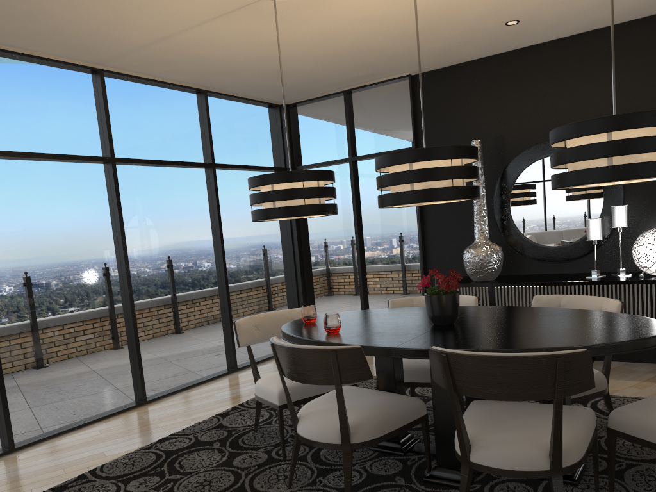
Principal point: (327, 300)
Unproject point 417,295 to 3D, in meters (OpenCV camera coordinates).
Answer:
(0.91, -0.05, 5.78)

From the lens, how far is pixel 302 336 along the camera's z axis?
307 cm

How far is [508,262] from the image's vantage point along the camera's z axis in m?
5.22

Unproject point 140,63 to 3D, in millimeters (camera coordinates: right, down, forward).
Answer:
(-1462, -1844, 4411)

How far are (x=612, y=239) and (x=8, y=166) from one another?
4.67 meters

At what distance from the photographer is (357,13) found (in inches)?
148

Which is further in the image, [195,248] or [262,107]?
[262,107]

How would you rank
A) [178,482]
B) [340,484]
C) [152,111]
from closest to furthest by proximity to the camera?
[340,484], [178,482], [152,111]

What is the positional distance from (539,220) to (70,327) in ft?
13.1

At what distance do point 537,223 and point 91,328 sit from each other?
3865 mm

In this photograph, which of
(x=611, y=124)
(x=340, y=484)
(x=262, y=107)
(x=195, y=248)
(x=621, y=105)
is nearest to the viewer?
(x=611, y=124)

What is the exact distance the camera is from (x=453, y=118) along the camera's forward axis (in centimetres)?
531

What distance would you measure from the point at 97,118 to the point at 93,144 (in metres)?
0.22

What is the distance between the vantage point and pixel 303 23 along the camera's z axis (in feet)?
12.7

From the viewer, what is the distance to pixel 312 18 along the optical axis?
12.4 ft

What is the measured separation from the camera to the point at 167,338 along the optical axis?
503 centimetres

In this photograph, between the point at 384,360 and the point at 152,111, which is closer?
the point at 384,360

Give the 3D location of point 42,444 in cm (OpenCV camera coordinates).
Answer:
(-203, 102, 402)

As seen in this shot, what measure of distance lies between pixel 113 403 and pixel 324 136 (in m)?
3.46

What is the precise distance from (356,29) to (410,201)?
6.44 feet

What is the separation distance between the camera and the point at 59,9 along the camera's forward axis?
3.31m

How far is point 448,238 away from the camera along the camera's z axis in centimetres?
551

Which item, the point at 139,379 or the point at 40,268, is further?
the point at 139,379
